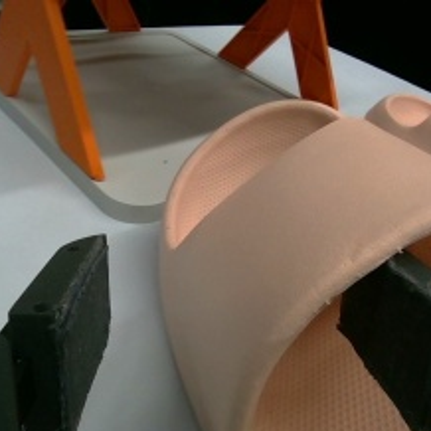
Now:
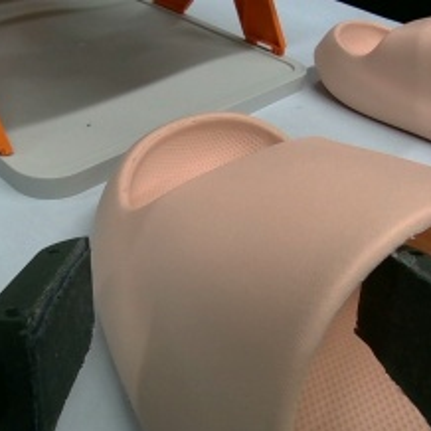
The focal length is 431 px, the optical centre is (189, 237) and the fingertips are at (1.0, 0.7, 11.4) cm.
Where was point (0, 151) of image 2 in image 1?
[95, 176]
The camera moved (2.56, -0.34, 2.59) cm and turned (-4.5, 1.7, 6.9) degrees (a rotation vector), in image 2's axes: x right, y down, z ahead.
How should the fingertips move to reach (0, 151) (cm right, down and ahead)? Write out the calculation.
Match in image 1: (95, 176)
Lens distortion: small
Corrected for the turn = (95, 176) rotated by (4.5, -1.7, -6.9) degrees = (71, 153)
Disparity in x = 71 - 0 = 71 px
Pixels from centre = 71 - 189 = -118 px
Depth = (focal length × move right - pixels from centre × move ahead) / disparity = (431 × 2.56 - (-118) × 2.59) / 71 = (1103.36 - (-305.62)) / 71 = 1408.98 / 71 = 19.8 cm
Right of the camera = (x - centre x) × depth / focal length = (0 - 189) × 19.8 / 431 = -8.7 cm
Down from the camera = (y - centre y) × depth / focal length = (151 - 237) × 19.8 / 431 = -4.0 cm
Offset = (right, down, depth) - fingertips = (-8.7, -4.0, 19.8) - (1.0, 0.7, 11.4) = (-9.7, -4.7, 8.4) cm
If I closed now, would that point be between the fingertips? no
